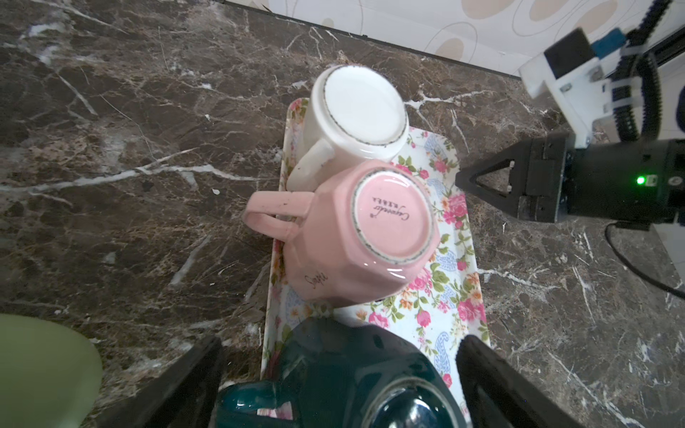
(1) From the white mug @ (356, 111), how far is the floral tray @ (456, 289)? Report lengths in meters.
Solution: 0.201 m.
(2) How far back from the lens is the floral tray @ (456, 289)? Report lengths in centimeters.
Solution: 25.6 cm.
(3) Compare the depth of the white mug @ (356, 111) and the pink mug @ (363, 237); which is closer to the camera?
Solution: The pink mug.
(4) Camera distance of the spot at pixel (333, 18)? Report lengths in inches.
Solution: 13.5 in.
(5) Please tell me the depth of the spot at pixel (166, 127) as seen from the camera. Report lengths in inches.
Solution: 8.3 in.
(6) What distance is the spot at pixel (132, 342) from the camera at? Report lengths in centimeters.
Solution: 16.2 cm.
